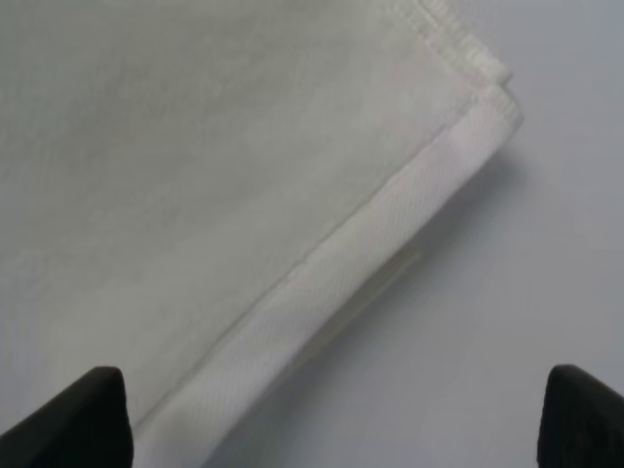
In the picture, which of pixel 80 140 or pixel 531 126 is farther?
pixel 531 126

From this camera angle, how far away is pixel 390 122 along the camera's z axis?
0.207 meters

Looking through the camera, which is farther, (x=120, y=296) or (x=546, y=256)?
(x=546, y=256)

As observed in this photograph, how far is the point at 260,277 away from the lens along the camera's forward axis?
18.1cm

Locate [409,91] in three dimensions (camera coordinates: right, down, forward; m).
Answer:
(0.034, -0.051, 0.211)

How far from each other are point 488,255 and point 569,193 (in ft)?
0.165

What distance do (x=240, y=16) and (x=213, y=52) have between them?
0.016 meters

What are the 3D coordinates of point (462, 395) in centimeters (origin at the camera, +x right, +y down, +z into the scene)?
(5.4, 5.8, 21.9)

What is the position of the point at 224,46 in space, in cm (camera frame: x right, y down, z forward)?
(-2.9, -6.1, 19.2)

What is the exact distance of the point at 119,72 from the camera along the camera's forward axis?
0.181 meters

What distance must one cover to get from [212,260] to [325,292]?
38 millimetres

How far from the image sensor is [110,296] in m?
0.176

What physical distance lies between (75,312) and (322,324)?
71 millimetres

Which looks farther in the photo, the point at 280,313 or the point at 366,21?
the point at 366,21

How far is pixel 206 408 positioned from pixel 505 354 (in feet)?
0.420

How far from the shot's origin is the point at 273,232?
188 millimetres

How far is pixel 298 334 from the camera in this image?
16.3cm

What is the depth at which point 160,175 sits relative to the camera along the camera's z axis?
0.184 m

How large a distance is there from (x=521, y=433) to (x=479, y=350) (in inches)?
1.44

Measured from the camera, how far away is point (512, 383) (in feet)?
0.749

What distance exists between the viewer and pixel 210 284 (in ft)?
0.588
